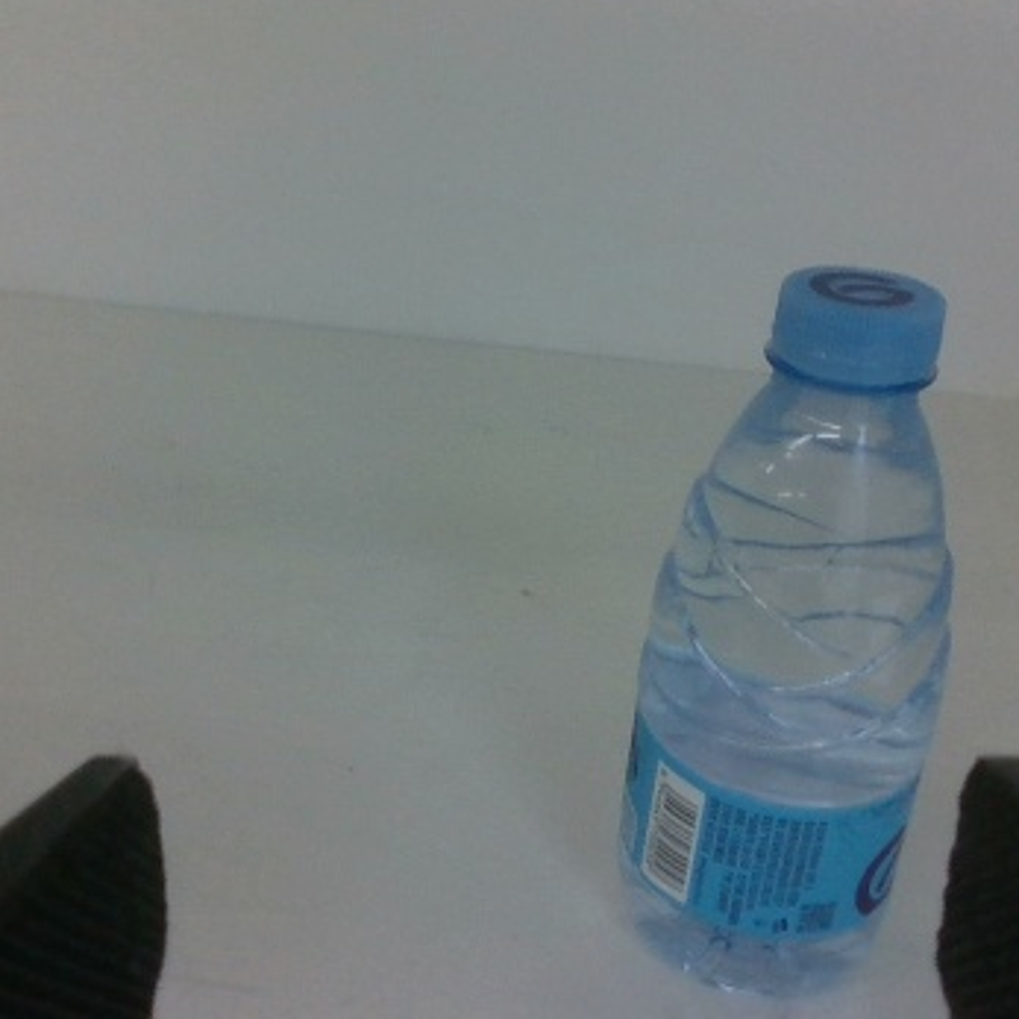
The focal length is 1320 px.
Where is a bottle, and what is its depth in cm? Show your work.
Position in the image: (797, 647)
Edges: (652, 599), (946, 658)
Size in pixels = √((946 - 652)² + (658 - 599)²) = 300 px
Real size ≈ 6.0 cm
Depth = focal length · real size / size in pixels = 1320 · 6.0 / 300 = 26.4 cm
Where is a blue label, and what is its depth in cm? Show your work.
Position in the image: (776, 870)
Edges: (627, 811), (890, 872)
Size in pixels = √((890 - 627)² + (872 - 811)²) = 270 px
Real size ≈ 5.7 cm
Depth = focal length · real size / size in pixels = 1320 · 5.7 / 270 = 27.9 cm
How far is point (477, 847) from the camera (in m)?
0.343
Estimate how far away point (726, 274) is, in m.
0.627
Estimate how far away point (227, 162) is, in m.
0.620
